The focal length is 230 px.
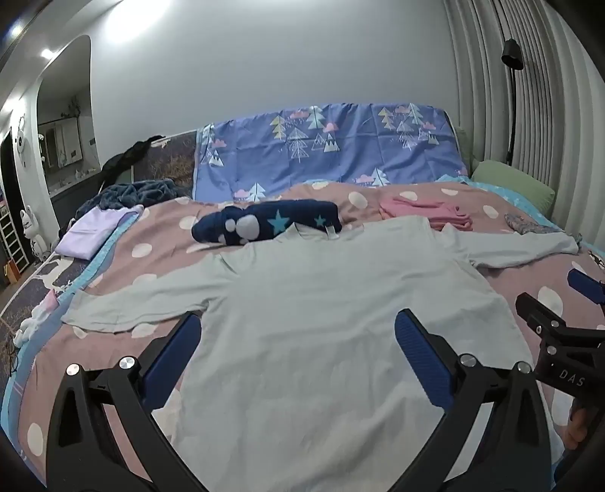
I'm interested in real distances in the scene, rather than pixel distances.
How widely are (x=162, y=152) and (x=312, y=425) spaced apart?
4.566 ft

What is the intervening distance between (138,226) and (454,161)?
4.913 ft

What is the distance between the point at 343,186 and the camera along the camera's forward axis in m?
0.83

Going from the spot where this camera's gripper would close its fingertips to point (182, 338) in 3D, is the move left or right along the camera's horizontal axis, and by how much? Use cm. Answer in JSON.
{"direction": "left", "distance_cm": 5.3}

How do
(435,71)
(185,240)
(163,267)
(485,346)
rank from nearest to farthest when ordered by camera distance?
(485,346), (163,267), (185,240), (435,71)

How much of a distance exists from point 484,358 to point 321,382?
0.722 ft

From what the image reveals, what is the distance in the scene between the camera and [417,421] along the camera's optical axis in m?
0.17

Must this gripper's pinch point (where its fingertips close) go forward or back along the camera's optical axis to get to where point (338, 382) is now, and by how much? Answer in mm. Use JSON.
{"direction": "forward", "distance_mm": 107}

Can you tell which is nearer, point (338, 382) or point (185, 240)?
point (338, 382)

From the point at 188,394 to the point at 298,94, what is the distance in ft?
4.49

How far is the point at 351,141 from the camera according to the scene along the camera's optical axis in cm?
106.7

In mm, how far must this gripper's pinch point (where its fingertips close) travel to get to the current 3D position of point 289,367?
178

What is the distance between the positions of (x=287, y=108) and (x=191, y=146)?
0.55 m

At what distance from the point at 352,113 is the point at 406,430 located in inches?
49.62

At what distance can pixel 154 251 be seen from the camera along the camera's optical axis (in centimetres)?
60.0

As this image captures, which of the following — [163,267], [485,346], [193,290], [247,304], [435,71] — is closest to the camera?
[485,346]

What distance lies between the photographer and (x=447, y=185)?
80.9 centimetres

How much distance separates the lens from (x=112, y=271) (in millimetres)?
506

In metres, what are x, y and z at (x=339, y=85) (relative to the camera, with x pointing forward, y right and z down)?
(1.093, 0.230, -0.917)

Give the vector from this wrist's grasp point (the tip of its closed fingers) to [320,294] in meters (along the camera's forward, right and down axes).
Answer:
(0.237, 0.034, 0.044)

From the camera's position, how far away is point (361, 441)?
16.9 centimetres

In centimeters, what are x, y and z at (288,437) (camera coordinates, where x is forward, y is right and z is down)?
(18.2, -1.1, 20.1)

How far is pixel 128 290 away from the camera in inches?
17.63

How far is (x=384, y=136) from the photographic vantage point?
1063 millimetres

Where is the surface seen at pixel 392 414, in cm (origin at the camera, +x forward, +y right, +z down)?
(18.9, 10.2, 18.4)

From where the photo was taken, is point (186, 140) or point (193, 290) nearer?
point (193, 290)
